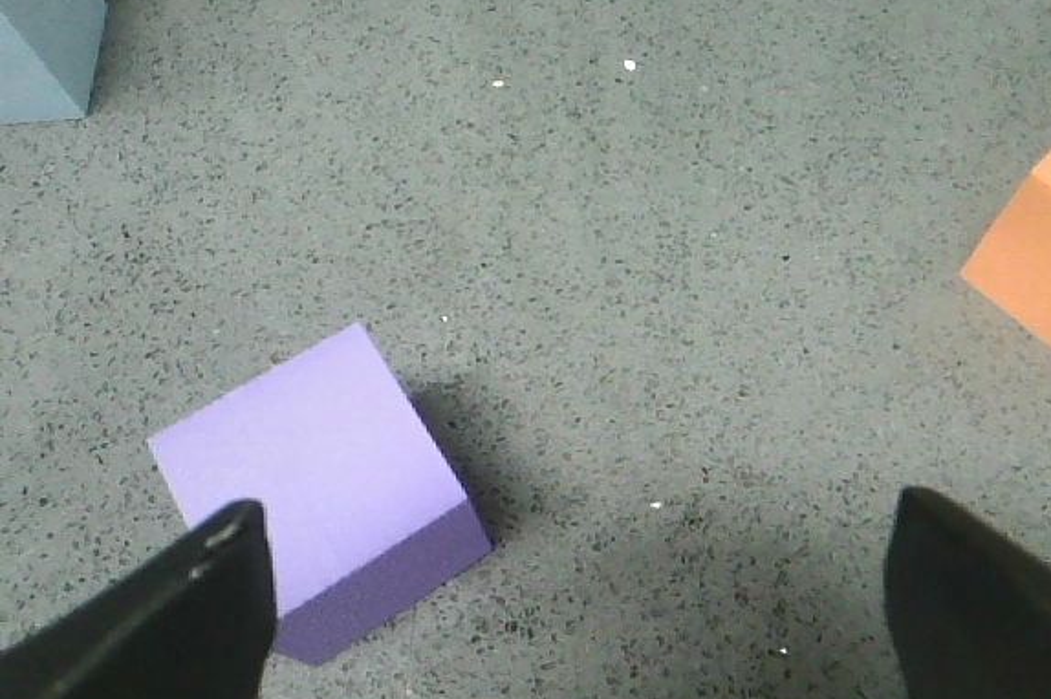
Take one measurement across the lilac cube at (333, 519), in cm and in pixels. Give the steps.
Actual size ≈ 7.8 cm
Opposite edges: (249, 383), (392, 615)
Size in pixels = √((392 - 249)² + (615 - 383)²) = 273 px
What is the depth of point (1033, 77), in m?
0.357
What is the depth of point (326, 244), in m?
0.326
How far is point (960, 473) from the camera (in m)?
0.286
